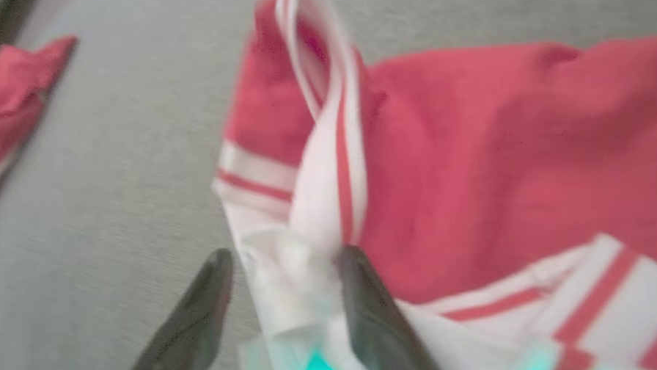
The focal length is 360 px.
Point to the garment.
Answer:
(507,157)

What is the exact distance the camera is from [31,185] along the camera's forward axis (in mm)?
287

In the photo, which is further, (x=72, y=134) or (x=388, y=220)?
(x=72, y=134)

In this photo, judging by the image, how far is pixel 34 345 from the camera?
22.8 cm

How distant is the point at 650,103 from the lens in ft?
0.376

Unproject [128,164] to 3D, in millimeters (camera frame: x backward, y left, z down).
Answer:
(-236, 137, -15)

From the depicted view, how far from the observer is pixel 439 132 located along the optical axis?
0.432 feet

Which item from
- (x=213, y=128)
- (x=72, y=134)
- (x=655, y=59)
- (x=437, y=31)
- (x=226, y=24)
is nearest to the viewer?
(x=655, y=59)

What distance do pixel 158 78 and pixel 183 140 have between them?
69 millimetres

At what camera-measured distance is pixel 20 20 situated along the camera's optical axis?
5.165ft

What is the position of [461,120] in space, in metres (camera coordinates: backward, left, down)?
(-0.127, -0.042, -0.020)

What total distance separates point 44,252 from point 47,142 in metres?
0.108

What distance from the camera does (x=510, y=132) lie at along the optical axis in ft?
0.390

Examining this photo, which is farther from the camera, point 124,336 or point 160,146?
point 160,146

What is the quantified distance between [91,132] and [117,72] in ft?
0.181

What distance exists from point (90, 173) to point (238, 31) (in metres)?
0.149

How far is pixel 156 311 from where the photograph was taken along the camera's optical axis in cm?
18.6

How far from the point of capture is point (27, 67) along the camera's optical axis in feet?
1.092
